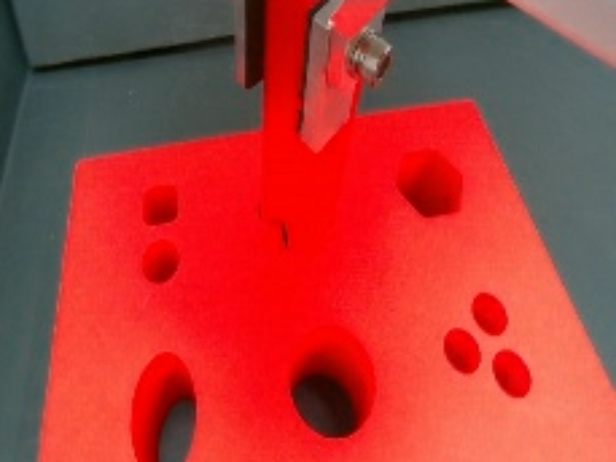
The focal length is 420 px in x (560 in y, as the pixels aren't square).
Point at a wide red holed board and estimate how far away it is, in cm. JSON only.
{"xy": [477, 385], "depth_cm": 16.9}
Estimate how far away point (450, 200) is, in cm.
22.5
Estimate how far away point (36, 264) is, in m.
0.26
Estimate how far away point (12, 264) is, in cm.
25.5
